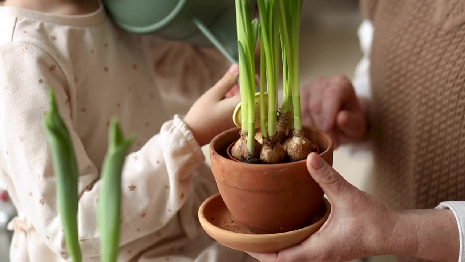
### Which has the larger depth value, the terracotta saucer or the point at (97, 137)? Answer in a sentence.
Depth comparison of the terracotta saucer and the point at (97, 137): the farther is the point at (97, 137).

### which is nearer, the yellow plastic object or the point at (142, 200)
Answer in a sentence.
In the depth comparison of the yellow plastic object and the point at (142, 200), the closer one is the yellow plastic object.

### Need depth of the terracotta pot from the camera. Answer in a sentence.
The z-distance from the camera to the terracotta pot is 69.2 cm.

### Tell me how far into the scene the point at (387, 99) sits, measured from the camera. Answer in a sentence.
Relative to the camera, the point at (387, 99) sits at a depth of 101.3 cm.

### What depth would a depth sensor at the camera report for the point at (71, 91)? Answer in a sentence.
The estimated depth of the point at (71, 91) from the camera is 91.7 cm.

